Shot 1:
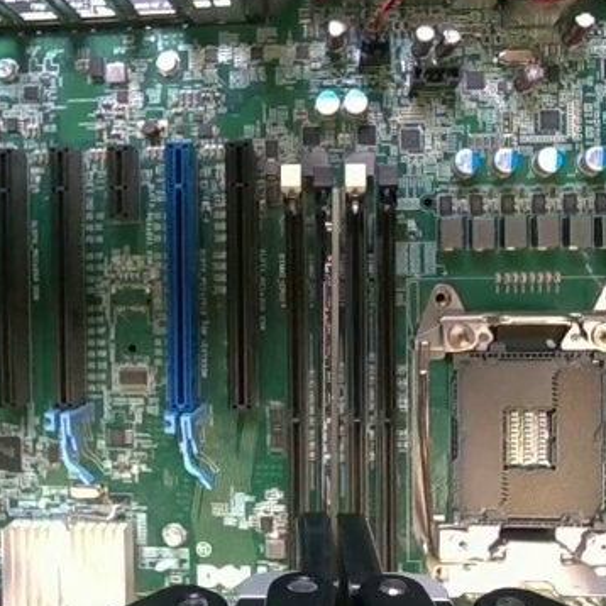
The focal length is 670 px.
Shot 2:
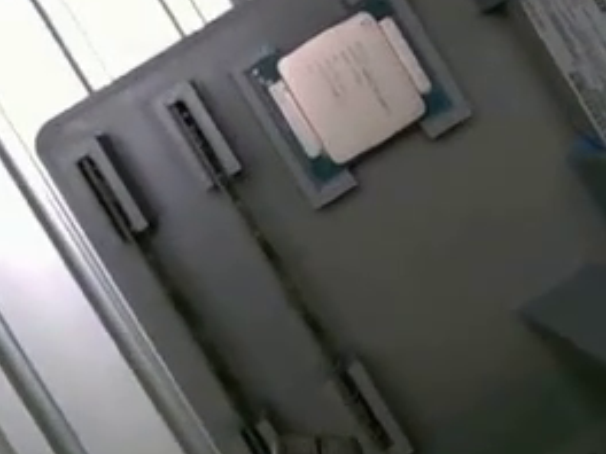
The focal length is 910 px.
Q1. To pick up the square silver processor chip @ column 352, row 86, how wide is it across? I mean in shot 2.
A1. 47 millimetres

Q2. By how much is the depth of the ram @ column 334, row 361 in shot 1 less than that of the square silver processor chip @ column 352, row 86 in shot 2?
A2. 88 millimetres

